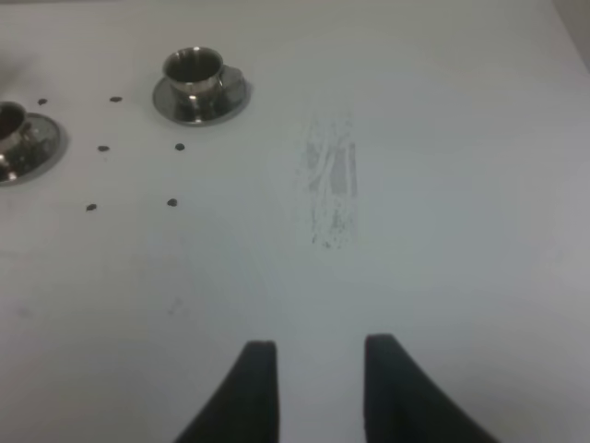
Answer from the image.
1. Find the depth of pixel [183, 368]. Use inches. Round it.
approx. 15 in
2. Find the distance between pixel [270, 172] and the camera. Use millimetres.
approx. 494 mm
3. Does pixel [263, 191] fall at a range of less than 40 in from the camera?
yes
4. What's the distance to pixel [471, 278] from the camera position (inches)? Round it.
approx. 16 in
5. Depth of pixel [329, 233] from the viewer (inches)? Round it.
approx. 18 in
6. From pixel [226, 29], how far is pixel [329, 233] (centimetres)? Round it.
approx. 33 cm
